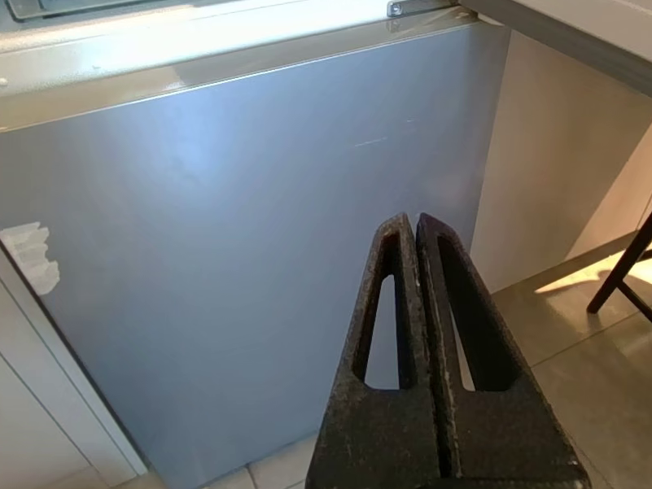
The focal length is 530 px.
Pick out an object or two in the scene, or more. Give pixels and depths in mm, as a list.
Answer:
- fridge sill (213, 27): 559 mm

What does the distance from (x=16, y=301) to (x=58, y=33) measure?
13.76 inches

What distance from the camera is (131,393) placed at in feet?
2.48

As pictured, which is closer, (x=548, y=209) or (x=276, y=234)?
(x=276, y=234)

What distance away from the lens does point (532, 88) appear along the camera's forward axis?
2.658ft

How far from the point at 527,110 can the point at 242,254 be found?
0.52m

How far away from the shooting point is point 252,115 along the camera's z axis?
1.846 feet

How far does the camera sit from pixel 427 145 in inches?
27.38

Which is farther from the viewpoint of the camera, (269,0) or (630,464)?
(630,464)

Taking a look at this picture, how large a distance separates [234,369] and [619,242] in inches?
43.42

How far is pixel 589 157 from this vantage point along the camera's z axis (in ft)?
3.30

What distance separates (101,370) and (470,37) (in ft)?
2.05

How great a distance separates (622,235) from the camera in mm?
1297

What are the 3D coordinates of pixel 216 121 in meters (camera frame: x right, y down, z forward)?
(-0.110, -0.126, 0.550)

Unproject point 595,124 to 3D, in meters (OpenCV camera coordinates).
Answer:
(0.508, -0.226, 0.946)

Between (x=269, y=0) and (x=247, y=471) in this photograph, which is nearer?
(x=269, y=0)

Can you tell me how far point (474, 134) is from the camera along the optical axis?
28.30 inches

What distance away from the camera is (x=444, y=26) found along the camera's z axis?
60.2cm
